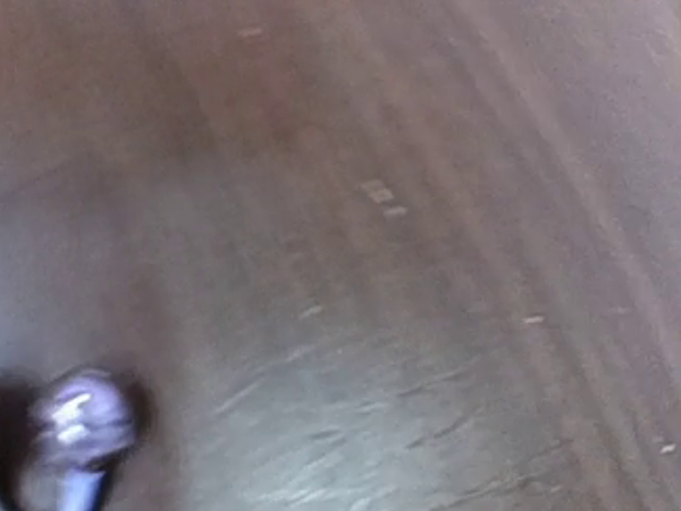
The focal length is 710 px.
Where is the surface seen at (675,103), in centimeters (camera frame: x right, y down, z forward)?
(6.9, -3.1, 13.2)

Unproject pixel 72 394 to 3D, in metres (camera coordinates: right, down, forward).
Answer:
(-0.038, 0.020, 0.094)

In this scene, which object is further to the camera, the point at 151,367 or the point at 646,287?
the point at 646,287

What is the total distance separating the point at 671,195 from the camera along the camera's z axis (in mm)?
127

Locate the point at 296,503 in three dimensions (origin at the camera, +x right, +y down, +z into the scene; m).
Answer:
(-0.006, 0.036, 0.100)

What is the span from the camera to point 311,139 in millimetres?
113

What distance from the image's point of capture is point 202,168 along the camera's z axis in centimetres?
10.8

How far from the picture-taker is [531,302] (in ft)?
0.377

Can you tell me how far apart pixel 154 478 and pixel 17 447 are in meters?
0.021

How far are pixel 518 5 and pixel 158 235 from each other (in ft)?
0.263

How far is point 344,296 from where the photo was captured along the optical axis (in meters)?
0.108

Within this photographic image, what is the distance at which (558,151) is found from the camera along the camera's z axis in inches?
4.83

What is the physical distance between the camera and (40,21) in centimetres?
10.8

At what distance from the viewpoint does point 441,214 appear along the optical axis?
11.5 cm

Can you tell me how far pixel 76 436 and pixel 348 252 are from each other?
49mm

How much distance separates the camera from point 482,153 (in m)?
0.119

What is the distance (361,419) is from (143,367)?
0.033m

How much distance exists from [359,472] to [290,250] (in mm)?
35

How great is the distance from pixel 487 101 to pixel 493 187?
0.016m

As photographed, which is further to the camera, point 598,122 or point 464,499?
point 598,122
